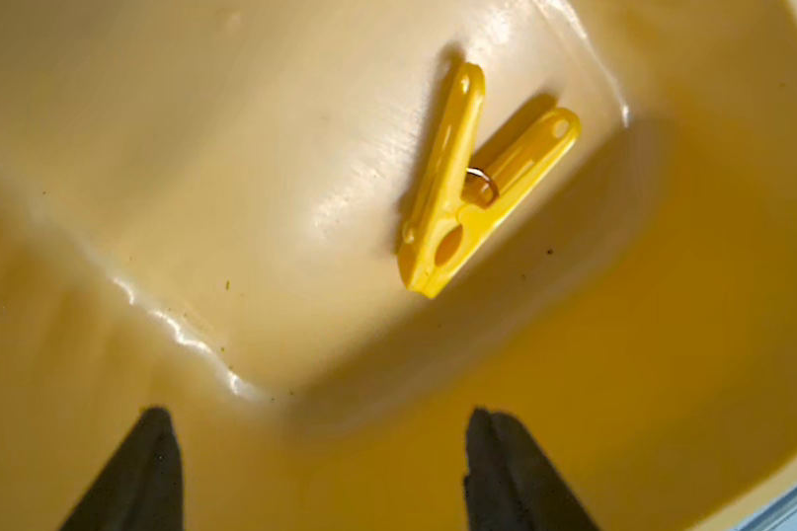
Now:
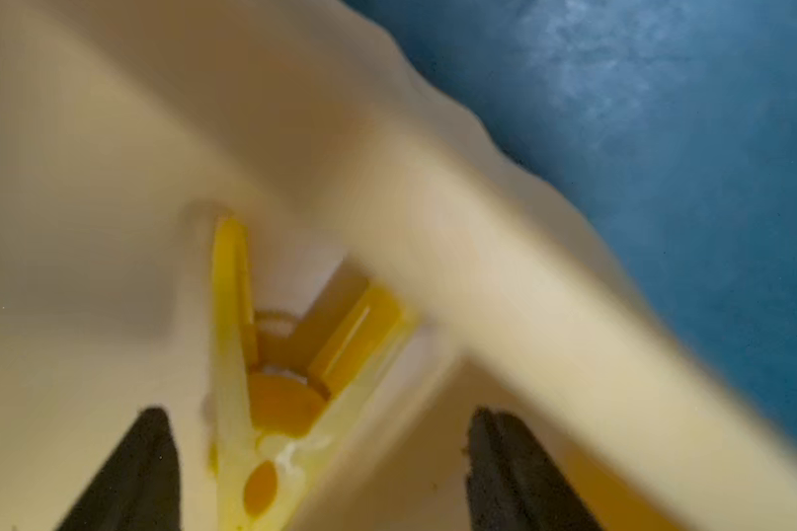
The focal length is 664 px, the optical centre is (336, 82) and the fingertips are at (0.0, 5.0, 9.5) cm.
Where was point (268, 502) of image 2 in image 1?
[451, 254]
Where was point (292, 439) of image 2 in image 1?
[481, 209]
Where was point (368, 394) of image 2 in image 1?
[532, 181]
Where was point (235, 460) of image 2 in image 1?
[429, 230]
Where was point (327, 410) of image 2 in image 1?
[499, 196]
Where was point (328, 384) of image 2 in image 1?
[496, 182]
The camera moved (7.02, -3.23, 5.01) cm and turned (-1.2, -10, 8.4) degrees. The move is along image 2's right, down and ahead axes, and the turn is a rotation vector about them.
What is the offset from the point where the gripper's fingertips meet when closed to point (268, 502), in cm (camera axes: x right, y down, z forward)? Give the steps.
Match in image 1: (451, 254)
Lens distortion: small
With the camera's turn undone = (451, 254) rotated by (1.2, 10, -8.4) degrees = (599, 219)
Parallax in x = 599 − 268 = 331 px
Pixels from centre = 599 − 336 = 263 px
Depth = (focal length × move right − pixels from centre × move ahead) / parallax = (664 × 7.02 − 263 × 5.01) / 331 = (4661.28 − 1317.63) / 331 = 3343.65 / 331 = 10.1 cm
Right of the camera ≈ -1.0 cm
Down from the camera ≈ 6.0 cm
Offset = (right, down, depth) − fingertips = (-1.0, 6.0, 10.1) − (0.0, 5.0, 9.5) = (-1.0, 1.0, 0.6) cm
Between the fingers? maybe
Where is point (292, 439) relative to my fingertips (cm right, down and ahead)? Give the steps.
Match in image 1: (481, 209)
Lens distortion: small
With the camera's turn undone = (481, 209) rotated by (1.2, 10, -8.4) degrees = (625, 169)
Parallax in x = 625 − 292 = 333 px
Pixels from centre = 625 − 336 = 289 px
Depth = (focal length × move right − pixels from centre × move ahead) / parallax = (664 × 7.02 − 289 × 5.01) / 333 = (4661.28 − 1447.89) / 333 = 3213.39 / 333 = 9.6 cm
Right of the camera ≈ -0.6 cm
Down from the camera ≈ 4.9 cm
Offset = (right, down, depth) − fingertips = (-0.6, 4.9, 9.6) − (0.0, 5.0, 9.5) = (-0.6, -0.1, 0.1) cm
Between the fingers? yes
